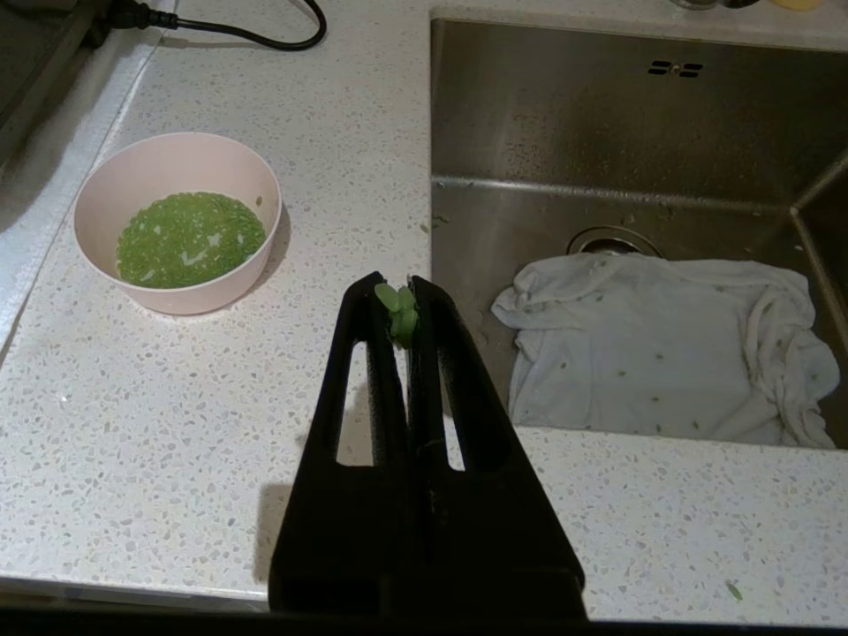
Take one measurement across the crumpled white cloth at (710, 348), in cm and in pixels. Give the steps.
True size ≈ 30.1 cm
Edges: (515, 334), (834, 358)
Size in the image = sqrt((834 - 515)^2 + (358 - 334)^2) = 320 px
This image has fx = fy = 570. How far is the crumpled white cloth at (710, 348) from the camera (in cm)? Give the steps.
Depth = focal length * true size / size in the image = 570 * 30.1 / 320 = 53.6 cm
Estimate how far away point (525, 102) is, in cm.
56.7
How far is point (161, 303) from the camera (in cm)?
31.9
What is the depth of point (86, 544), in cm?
27.6
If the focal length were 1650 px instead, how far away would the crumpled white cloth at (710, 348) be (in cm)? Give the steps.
Depth = focal length * true size / size in the image = 1650 * 30.1 / 320 = 155.2 cm
